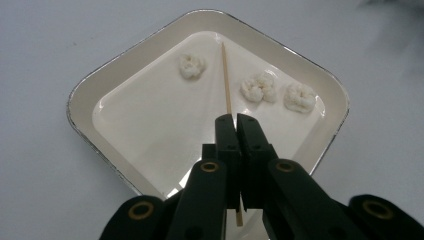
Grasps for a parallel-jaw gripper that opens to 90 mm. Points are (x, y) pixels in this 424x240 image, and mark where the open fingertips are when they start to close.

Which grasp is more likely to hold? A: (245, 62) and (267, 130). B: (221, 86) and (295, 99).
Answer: A

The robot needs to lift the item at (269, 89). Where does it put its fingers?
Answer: [[244, 120], [270, 69]]

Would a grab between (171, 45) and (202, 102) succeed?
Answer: No

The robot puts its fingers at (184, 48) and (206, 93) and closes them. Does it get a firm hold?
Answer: Yes

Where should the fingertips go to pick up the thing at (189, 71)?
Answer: [[166, 69], [220, 70]]

